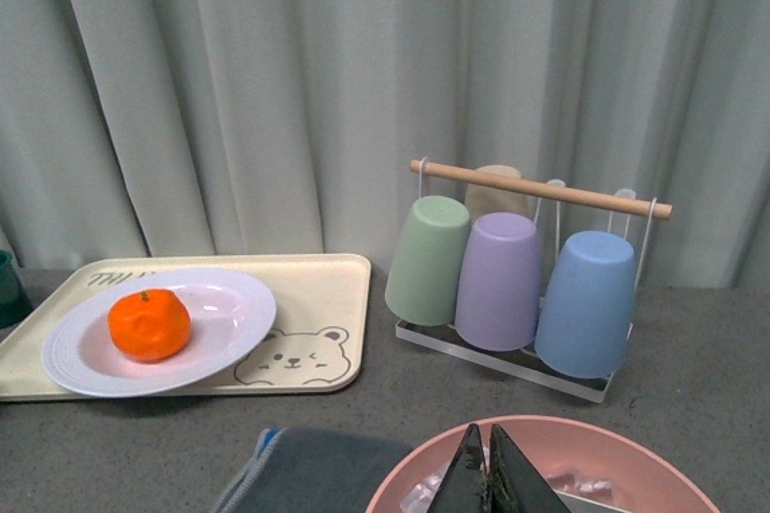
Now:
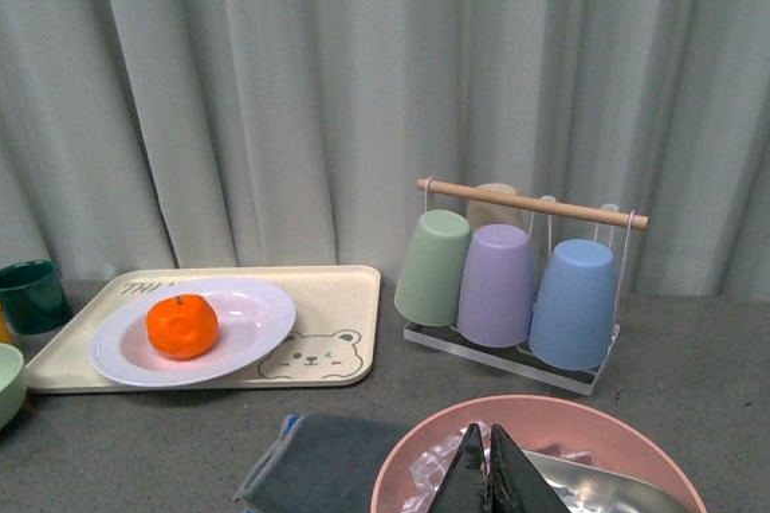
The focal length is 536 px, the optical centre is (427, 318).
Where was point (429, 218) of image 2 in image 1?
[424, 205]
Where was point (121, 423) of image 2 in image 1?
[78, 436]
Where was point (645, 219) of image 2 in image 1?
[669, 208]
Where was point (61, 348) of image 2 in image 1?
[15, 348]
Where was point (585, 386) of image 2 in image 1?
[596, 392]
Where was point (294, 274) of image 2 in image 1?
[277, 264]
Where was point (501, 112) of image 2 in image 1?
[503, 85]
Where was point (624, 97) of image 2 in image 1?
[641, 69]
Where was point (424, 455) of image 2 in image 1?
[417, 488]
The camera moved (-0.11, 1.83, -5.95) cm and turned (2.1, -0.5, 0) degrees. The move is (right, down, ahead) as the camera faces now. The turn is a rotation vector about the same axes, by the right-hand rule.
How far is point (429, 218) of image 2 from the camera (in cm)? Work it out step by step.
Match in image 1: (424, 205)
Lens distortion: small
Corrected for the turn = (424, 205) rotated by (-2.1, 0.5, 0) degrees = (429, 225)
Shift in y = 225 − 218 = 7 px, too small to triangulate
Depth by eye ≈ 55.5 cm
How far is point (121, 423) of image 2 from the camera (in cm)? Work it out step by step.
Match in image 1: (78, 436)
Lens distortion: small
Corrected for the turn = (78, 436) rotated by (-2.1, 0.5, 0) degrees = (82, 456)
Shift in x = 82 − 121 = -39 px
Pixels from centre = 82 − 427 = -345 px
Depth = (focal length × move right − pixels from centre × move ahead) / shift = (536 × (-0.11) − (-345) × (-5.95)) / (-39) = (-58.96 − 2052.75) / (-39) = -2111.71 / (-39) = 54.1 cm
